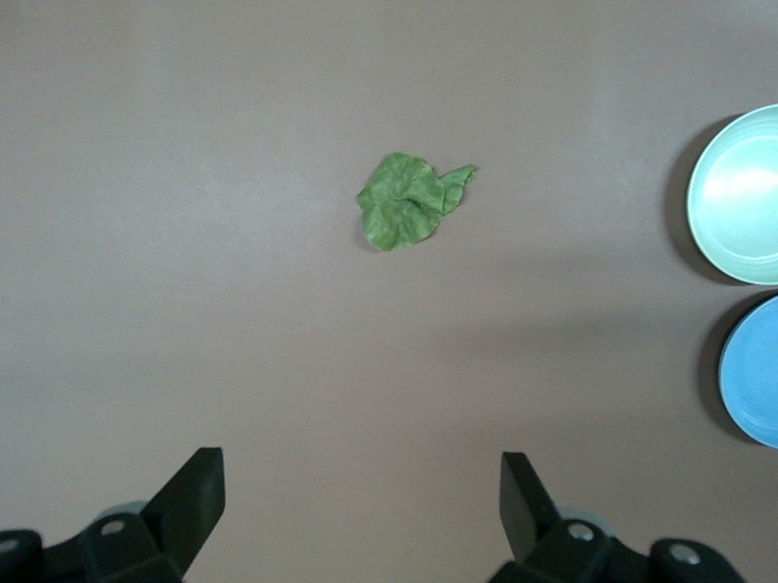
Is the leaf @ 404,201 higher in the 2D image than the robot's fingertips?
Yes.

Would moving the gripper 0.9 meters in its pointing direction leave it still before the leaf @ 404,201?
No.

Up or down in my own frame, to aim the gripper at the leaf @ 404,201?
up

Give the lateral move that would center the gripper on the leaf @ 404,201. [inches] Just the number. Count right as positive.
0.9

